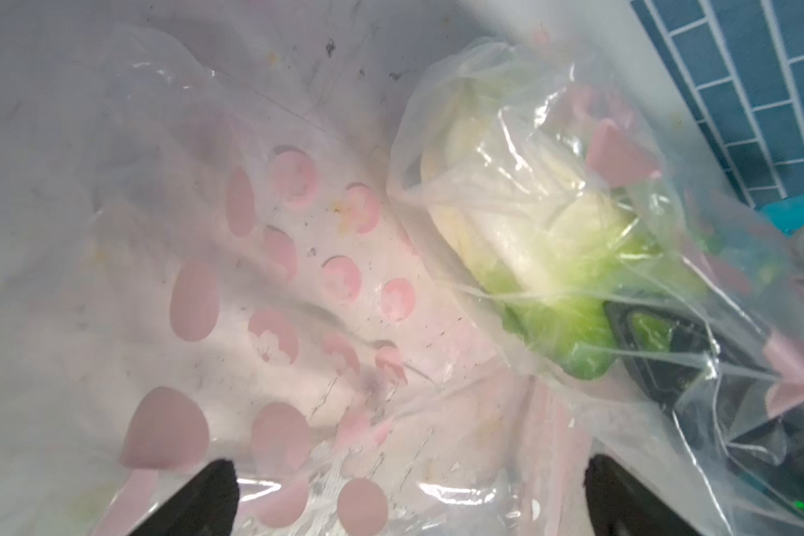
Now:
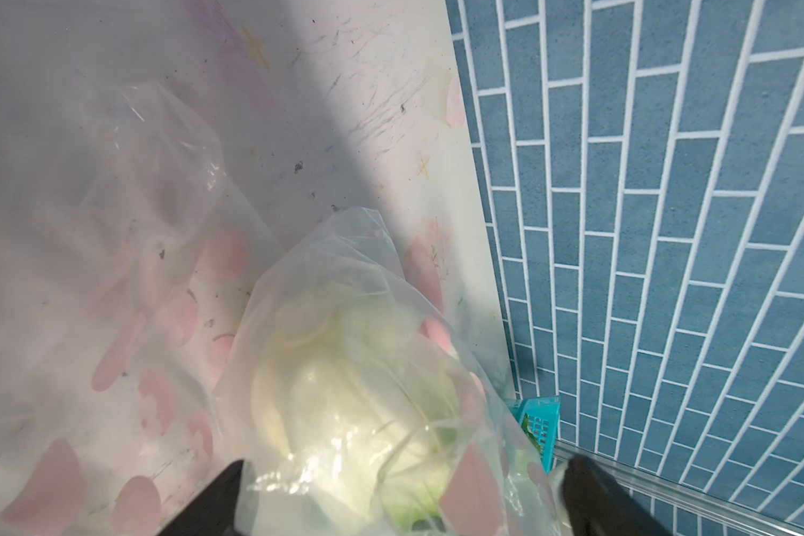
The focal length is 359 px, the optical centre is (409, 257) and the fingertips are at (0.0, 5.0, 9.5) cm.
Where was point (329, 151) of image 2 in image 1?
[358, 9]
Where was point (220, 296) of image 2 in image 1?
[310, 222]
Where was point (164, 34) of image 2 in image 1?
out of view
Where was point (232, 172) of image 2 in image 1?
[260, 89]
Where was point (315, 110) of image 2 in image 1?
out of view
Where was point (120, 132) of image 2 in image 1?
[135, 99]
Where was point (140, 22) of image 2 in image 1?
out of view
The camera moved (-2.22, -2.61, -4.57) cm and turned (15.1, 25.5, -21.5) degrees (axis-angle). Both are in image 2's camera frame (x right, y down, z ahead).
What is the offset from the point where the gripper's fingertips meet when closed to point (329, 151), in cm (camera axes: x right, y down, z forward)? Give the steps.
Same point in image 1: (358, 9)
Lens distortion: small
Corrected for the turn = (358, 9) rotated by (-15.1, -25.5, 21.5) degrees = (279, 81)
Parallax in y = 81 − 151 = -70 px
Pixels from centre = 81 − 257 = -176 px
Depth = (focal length × move down − pixels from centre × move ahead) / parallax = (359 × (-2.61) − (-176) × (-4.57)) / (-70) = (-936.99 − 804.32) / (-70) = -1741.31 / (-70) = 24.9 cm
Right of the camera ≈ -5.6 cm
Down from the camera ≈ -6.9 cm
Offset = (right, down, depth) − fingertips = (-5.6, -6.9, 24.9) − (0.0, 5.0, 9.5) = (-5.6, -11.9, 15.4) cm
Between the fingers? no
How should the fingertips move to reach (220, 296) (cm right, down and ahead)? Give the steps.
Same point in image 1: (310, 222)
Lens distortion: small
Corrected for the turn = (310, 222) rotated by (-15.1, -25.5, 21.5) degrees = (111, 242)
Parallax in x = 111 − 220 = -109 px
Pixels from centre = 111 − 409 = -298 px
Depth = (focal length × move right − pixels from centre × move ahead) / parallax = (359 × (-2.22) − (-298) × (-4.57)) / (-109) = (-796.98 − 1361.86) / (-109) = -2158.84 / (-109) = 19.8 cm
Right of the camera ≈ -10.4 cm
Down from the camera ≈ 1.9 cm
Offset = (right, down, depth) − fingertips = (-10.4, 1.9, 19.8) − (0.0, 5.0, 9.5) = (-10.4, -3.1, 10.3) cm
Between the fingers? no
